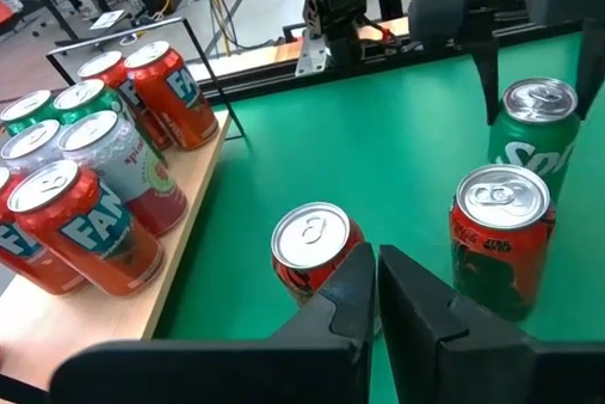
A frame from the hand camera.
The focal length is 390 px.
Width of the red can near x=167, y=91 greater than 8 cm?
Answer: no
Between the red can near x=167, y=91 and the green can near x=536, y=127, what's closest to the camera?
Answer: green can
